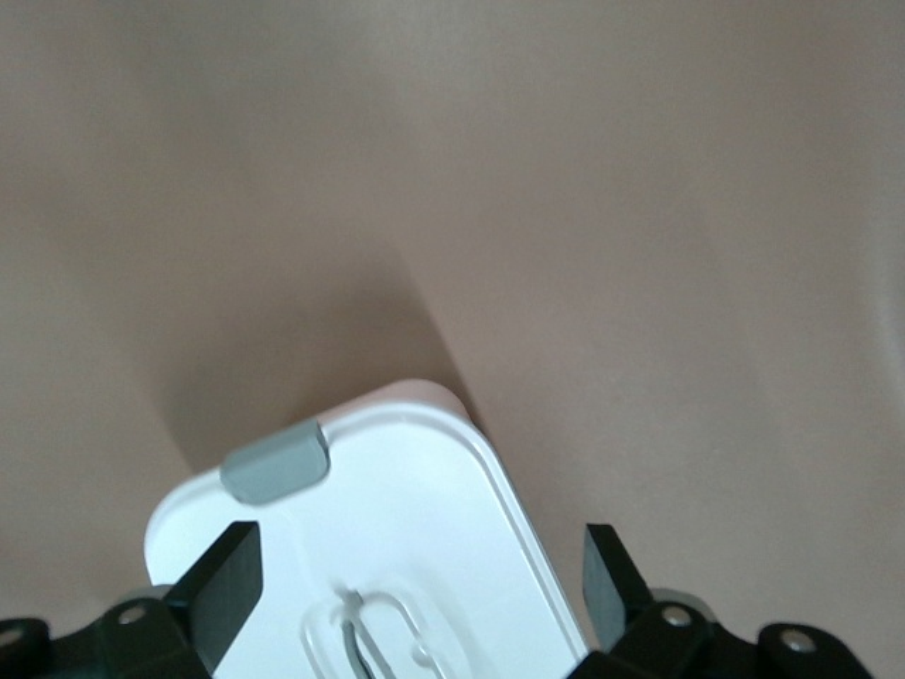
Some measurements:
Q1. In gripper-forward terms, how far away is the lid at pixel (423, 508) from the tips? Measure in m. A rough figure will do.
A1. 0.15 m

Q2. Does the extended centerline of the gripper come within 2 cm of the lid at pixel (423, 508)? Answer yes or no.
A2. No

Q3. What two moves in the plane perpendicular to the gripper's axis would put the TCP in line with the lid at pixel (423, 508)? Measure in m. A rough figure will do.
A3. Left: 0.01 m, down: 0.05 m

